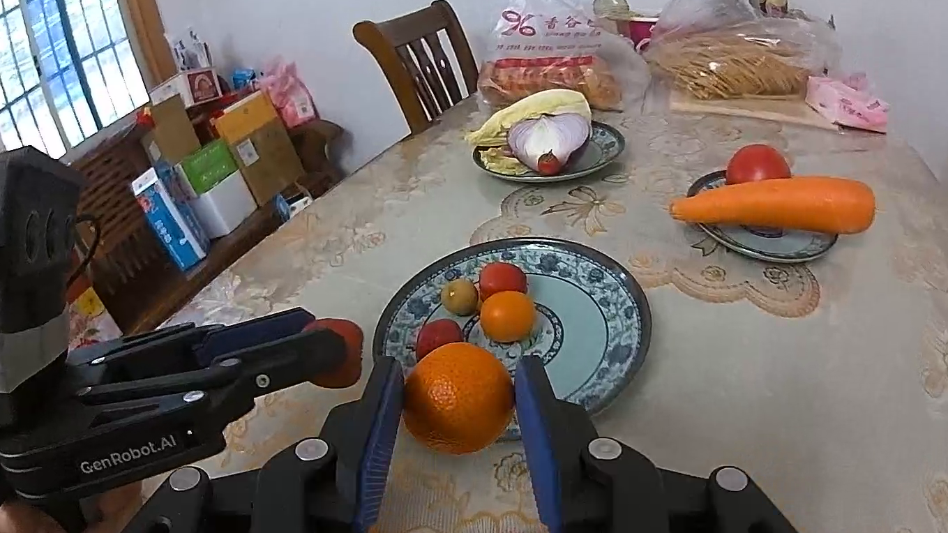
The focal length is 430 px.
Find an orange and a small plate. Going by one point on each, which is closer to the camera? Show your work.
Orange: at (458, 404), depth: about 11.2 cm
Small plate: at (605, 143), depth: about 46.2 cm
Comparison: 11.2 < 46.2
Closer: orange
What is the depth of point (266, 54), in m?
1.674
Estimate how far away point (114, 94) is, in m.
1.551
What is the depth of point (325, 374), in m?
0.160
